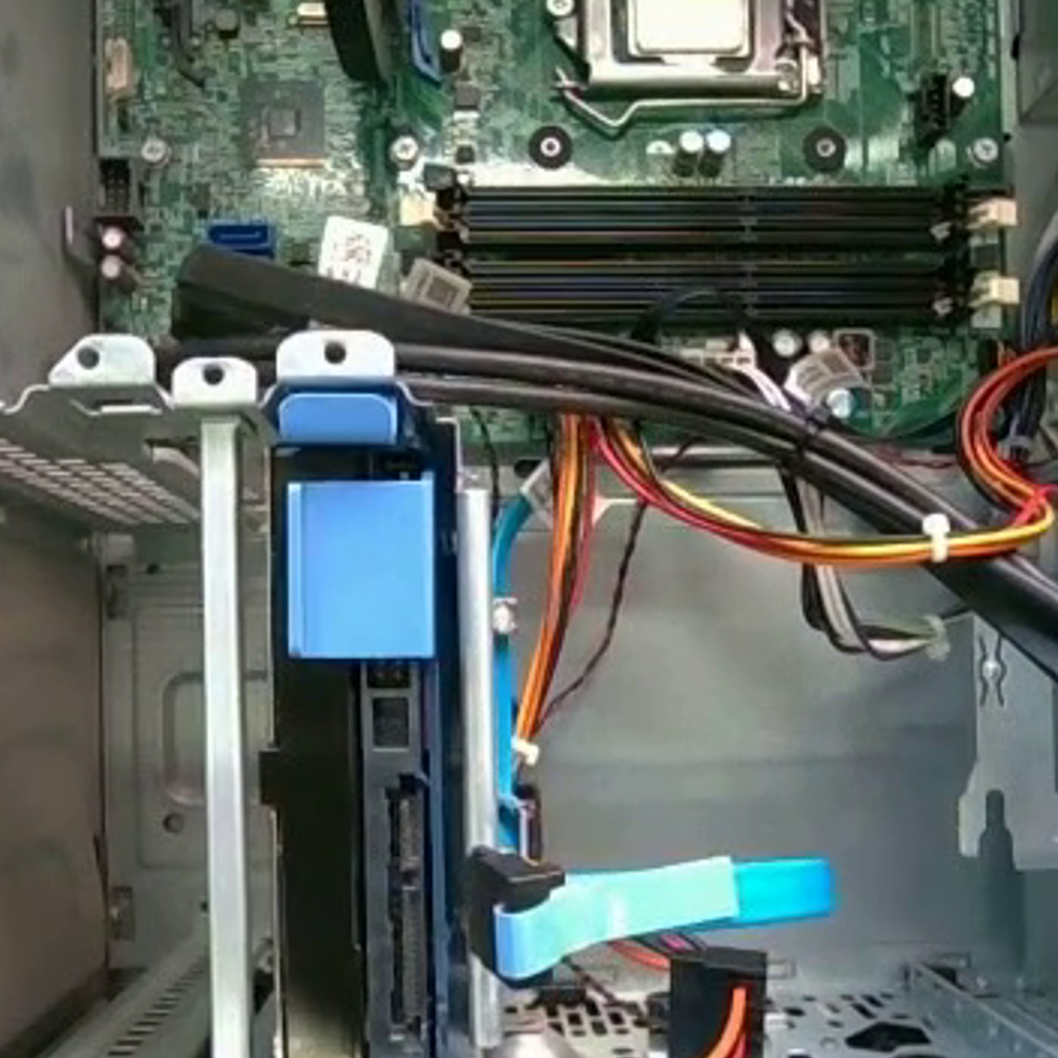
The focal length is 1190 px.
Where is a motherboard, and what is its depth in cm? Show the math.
Pixel: (641, 133)
Edges: (103, 183), (1002, 183)
Span in the image = 1002 - 103 = 899 px
Real span ≈ 24.1 cm
Distance from the camera = focal length * real span / span in the image = 1190 * 24.1 / 899 = 31.9 cm
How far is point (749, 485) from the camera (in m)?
0.333
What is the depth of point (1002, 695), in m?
0.279
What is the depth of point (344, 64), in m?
0.288
